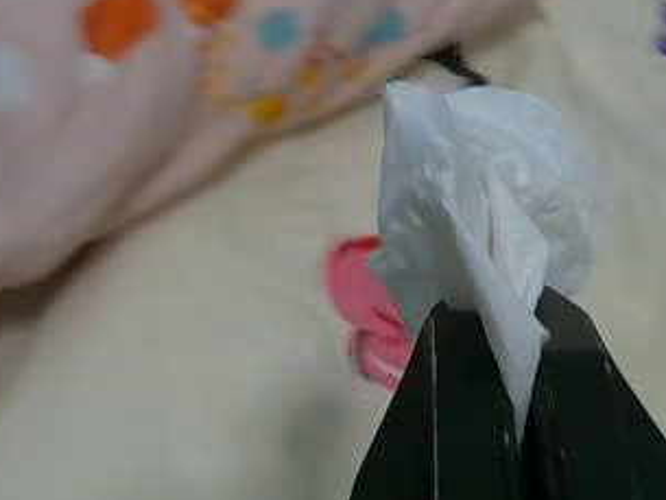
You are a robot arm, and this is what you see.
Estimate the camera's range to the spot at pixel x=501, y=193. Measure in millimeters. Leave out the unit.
103
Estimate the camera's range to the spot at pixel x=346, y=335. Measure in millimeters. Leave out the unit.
366
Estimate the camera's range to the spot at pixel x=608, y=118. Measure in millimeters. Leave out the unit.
476
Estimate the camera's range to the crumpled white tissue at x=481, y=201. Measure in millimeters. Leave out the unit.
100
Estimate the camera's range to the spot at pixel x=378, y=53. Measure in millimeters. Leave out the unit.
398
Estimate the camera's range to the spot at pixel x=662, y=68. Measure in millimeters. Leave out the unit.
513
